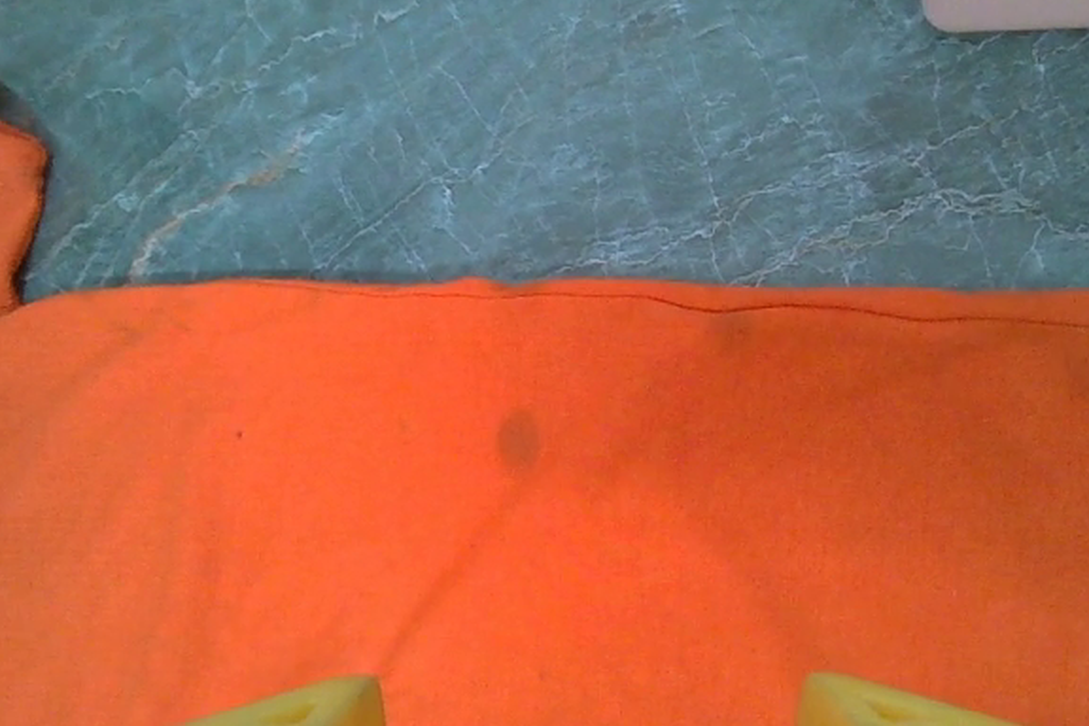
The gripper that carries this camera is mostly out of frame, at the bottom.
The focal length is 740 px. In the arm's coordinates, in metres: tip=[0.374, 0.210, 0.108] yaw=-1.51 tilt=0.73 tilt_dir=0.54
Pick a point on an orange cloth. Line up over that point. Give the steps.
Orange cloth: at (588, 513)
Where the gripper would land: (729, 643)
Offset right in the picture: about -0.035 m
Offset up in the picture: about 0.031 m
Picture right, in the arm's axes = (cos(yaw), sin(yaw)) = (cos(-1.51), sin(-1.51)) = (0.061, -0.998)
Picture up, in the arm's axes = (-sin(yaw), cos(yaw)) = (0.998, 0.061)
Move = offset right * picture right + offset up * picture up = -0.035 * (0.061, -0.998) + 0.031 * (0.998, 0.061) = (0.029, 0.037) m
New position = tip + move = (0.374, 0.210) + (0.029, 0.037) = (0.403, 0.247) m
Length of the move = sqrt(0.029^2 + 0.037^2) = 0.047 m
Already lined up (within 0.02 m)? 0.047 >= 0.02, so no
